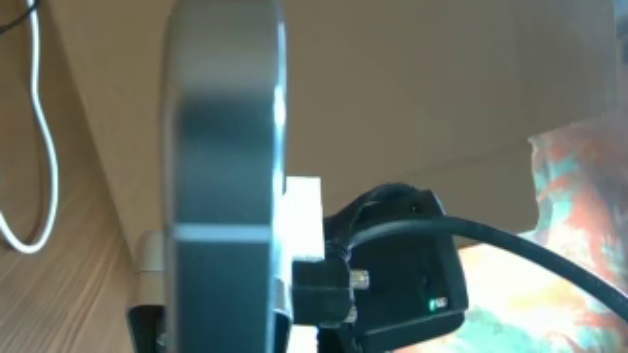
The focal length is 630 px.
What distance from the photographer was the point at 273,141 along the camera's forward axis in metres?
0.053

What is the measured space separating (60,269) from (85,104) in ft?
0.983

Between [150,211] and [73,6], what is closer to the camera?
[73,6]

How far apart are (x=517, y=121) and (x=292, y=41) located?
355 mm

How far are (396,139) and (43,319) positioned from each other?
1.832 feet

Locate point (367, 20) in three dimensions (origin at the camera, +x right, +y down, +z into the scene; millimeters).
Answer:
(72, -220, 890)

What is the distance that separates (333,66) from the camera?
0.907 metres

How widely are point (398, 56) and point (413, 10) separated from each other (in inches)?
2.60

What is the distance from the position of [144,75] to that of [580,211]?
233.3 centimetres

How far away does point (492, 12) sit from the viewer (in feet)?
2.973

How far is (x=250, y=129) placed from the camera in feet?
0.170

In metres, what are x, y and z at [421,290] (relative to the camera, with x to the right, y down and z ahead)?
(0.043, 0.047, 0.262)

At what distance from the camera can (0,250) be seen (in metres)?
0.576

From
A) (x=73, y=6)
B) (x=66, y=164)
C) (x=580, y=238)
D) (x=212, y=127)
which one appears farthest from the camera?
(x=580, y=238)

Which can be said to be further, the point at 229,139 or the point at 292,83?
the point at 292,83

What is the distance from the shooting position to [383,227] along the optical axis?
0.854 ft

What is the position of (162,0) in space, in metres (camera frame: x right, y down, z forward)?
(-0.216, -0.249, 0.861)

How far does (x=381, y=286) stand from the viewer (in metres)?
0.261

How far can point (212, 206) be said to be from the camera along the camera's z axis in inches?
2.09

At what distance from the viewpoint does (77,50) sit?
0.876 meters

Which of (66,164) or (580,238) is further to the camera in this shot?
(580,238)

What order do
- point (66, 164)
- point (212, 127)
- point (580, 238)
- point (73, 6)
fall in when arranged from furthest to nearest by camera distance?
1. point (580, 238)
2. point (73, 6)
3. point (66, 164)
4. point (212, 127)

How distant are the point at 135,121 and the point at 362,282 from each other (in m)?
0.734
